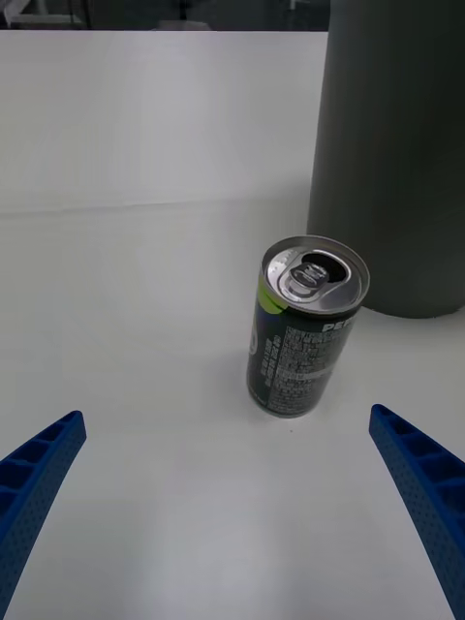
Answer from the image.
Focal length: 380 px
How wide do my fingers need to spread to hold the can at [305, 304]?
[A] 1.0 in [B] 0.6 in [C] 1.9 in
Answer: C
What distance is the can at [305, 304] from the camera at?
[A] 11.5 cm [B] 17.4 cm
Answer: B
